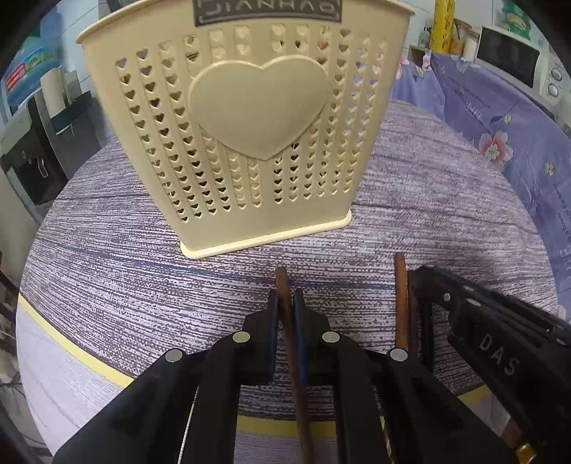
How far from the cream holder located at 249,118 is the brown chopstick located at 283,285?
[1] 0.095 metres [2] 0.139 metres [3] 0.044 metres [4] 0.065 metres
[1]
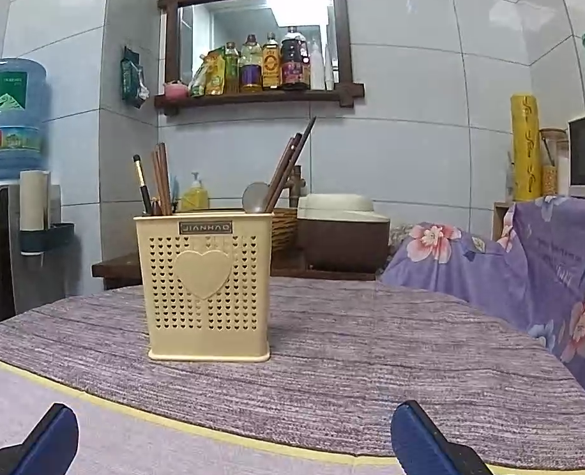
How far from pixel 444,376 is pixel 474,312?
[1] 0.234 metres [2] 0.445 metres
[1]
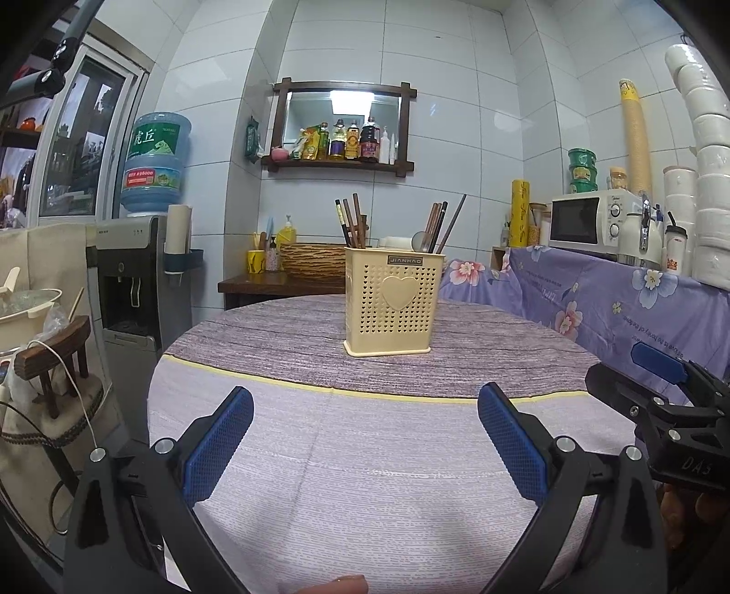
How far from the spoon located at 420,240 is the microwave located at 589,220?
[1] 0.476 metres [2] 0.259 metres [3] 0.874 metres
[3]
